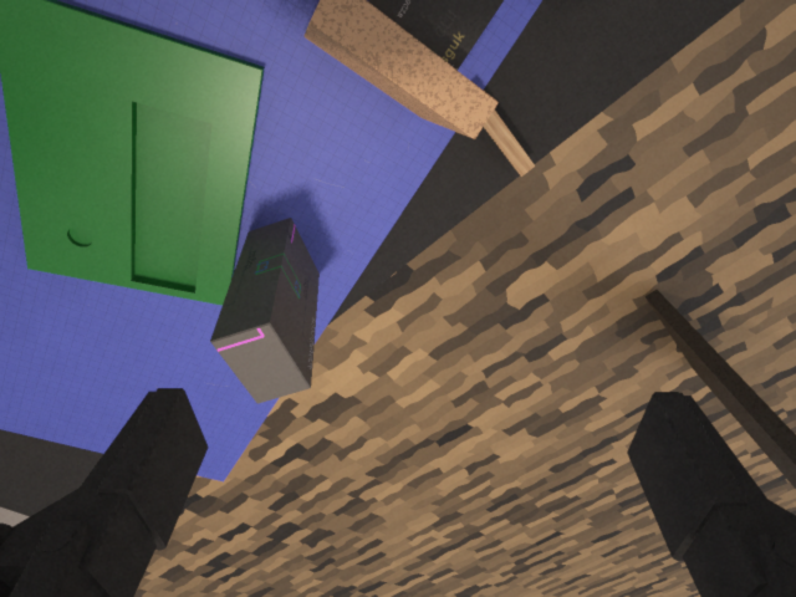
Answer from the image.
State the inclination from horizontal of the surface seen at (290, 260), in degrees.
90°.
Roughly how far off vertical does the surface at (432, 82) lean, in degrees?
79°.
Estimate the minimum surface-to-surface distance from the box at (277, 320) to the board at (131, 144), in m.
0.006 m.
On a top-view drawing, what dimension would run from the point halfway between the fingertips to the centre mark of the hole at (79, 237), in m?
0.225 m.
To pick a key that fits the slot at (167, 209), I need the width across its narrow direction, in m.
0.048 m.
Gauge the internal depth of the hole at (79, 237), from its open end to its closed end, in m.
0.004 m.
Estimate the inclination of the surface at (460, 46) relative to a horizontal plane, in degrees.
0°.
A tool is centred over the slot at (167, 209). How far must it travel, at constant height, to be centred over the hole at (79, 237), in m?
0.070 m.
